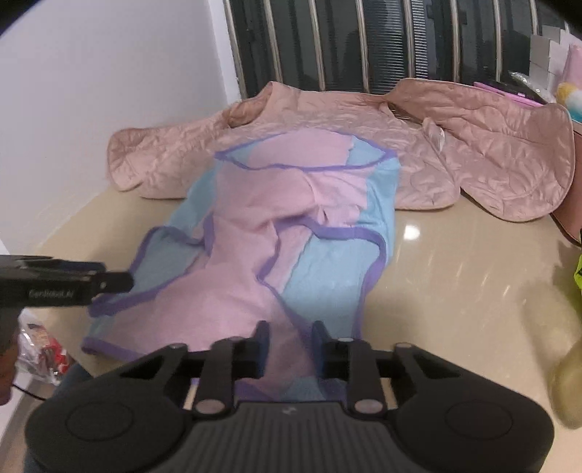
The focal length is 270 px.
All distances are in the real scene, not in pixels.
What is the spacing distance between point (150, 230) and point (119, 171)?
1.159 feet

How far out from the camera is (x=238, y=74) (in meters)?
0.71

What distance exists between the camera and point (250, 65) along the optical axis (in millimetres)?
728

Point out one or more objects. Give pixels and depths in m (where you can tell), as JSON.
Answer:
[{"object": "quilted pink jacket", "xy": [483, 146], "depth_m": 0.384}, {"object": "table", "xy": [455, 276], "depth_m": 0.205}, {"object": "red-printed plastic bag", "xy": [39, 346]}]

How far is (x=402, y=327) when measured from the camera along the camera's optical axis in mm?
180

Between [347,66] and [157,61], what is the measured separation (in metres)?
0.55

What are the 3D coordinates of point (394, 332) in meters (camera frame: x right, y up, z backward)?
(0.073, -0.049, -0.178)

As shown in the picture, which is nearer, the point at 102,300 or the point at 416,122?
the point at 102,300

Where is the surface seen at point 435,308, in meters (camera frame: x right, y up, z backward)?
(0.110, -0.035, -0.186)

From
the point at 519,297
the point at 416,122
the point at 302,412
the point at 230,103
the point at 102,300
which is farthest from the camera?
the point at 230,103

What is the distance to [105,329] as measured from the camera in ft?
0.67

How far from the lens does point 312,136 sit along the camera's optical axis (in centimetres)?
47.5

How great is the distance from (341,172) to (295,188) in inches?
2.82

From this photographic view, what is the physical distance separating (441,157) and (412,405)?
1.375ft

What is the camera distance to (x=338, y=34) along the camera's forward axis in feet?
1.85

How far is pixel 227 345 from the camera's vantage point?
0.09 meters

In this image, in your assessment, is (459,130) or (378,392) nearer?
(378,392)

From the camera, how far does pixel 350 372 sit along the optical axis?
7.3 centimetres
